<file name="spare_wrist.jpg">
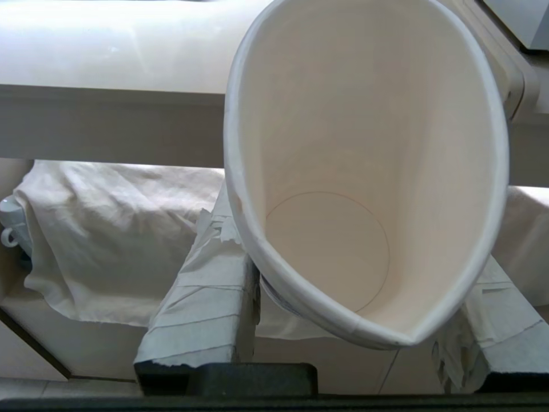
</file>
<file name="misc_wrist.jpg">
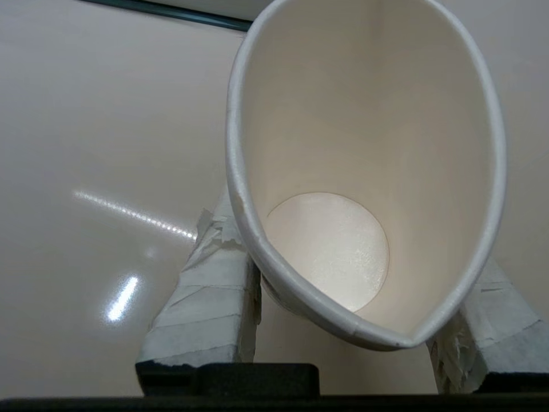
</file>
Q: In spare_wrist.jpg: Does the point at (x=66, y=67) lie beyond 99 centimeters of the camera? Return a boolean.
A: False
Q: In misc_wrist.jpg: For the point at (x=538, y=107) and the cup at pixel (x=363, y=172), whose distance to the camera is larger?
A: the point at (x=538, y=107)
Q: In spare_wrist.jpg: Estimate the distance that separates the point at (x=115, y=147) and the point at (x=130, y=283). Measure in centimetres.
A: approx 41.7 centimeters
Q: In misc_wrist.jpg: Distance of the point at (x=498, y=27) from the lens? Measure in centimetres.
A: About 28.4 centimeters.
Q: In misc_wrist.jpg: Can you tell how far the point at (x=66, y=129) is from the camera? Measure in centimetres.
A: Roughly 26.7 centimeters.
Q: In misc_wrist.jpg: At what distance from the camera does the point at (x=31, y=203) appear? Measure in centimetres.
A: It's roughly 24.1 centimeters from the lens.
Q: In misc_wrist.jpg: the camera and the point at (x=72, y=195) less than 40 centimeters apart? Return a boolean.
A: True
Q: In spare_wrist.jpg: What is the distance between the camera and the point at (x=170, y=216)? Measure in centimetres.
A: I'd say 71.7 centimeters.
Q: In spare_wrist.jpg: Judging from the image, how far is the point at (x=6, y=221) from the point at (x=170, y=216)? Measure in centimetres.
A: Best guess: 31.6 centimeters.
